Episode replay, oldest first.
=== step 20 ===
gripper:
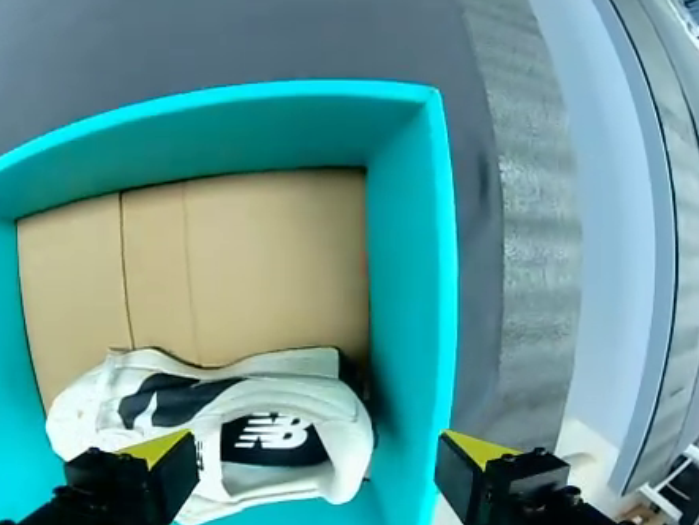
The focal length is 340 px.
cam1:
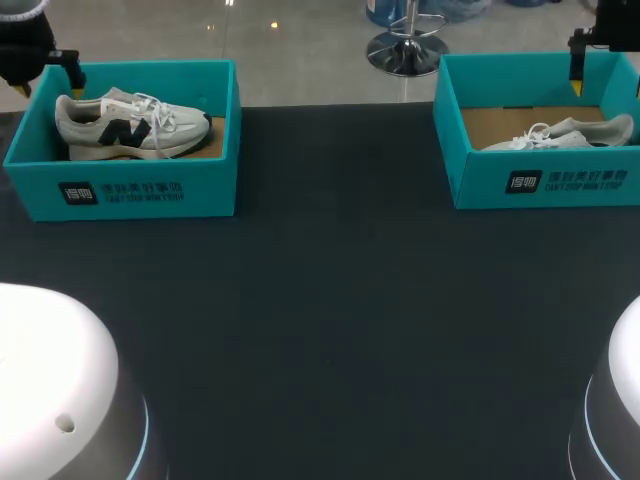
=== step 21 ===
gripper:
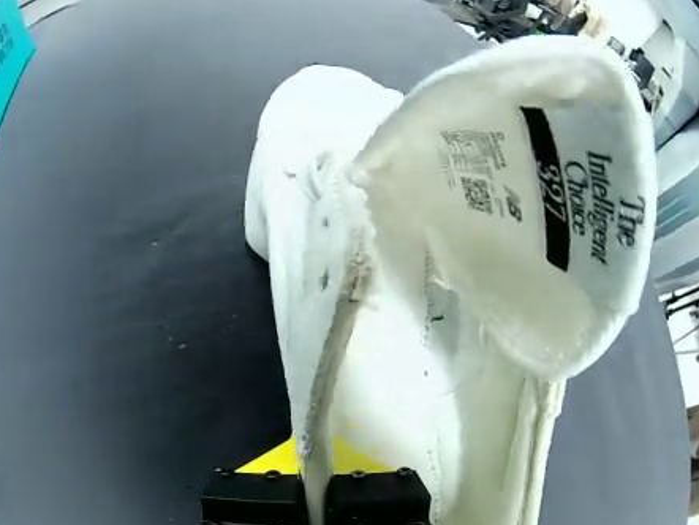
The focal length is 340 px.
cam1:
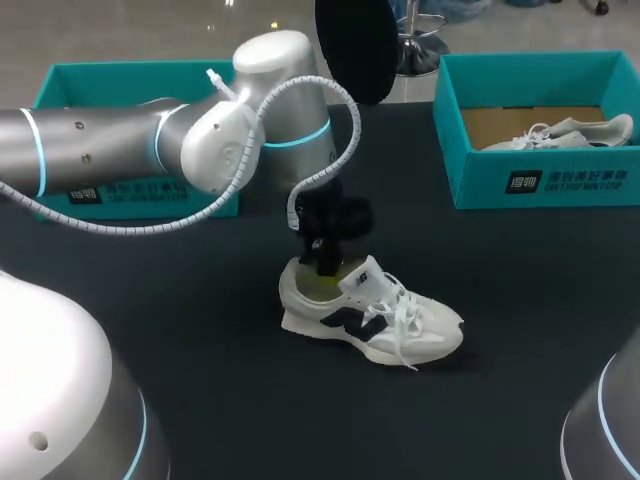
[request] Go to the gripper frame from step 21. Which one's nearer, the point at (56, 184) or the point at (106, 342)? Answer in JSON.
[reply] {"answer": "point at (106, 342)"}
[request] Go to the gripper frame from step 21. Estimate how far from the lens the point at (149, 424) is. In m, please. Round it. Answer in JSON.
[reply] {"answer_m": 0.13}
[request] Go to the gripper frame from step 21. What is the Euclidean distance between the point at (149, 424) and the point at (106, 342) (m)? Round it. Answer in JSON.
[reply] {"answer_m": 0.05}
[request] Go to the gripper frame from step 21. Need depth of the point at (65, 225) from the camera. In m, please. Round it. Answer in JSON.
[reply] {"answer_m": 0.16}
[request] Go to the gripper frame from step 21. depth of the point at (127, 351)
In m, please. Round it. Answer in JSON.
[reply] {"answer_m": 0.14}
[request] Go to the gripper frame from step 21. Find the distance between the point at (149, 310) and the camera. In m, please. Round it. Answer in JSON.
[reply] {"answer_m": 0.16}
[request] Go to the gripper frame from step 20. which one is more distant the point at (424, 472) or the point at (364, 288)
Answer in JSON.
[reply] {"answer": "point at (364, 288)"}
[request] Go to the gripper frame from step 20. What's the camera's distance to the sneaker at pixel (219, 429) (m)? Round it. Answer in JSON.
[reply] {"answer_m": 0.16}
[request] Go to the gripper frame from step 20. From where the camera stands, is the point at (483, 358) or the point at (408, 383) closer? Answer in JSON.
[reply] {"answer": "point at (408, 383)"}
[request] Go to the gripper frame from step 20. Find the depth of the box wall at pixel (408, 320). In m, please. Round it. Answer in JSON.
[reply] {"answer_m": 0.18}
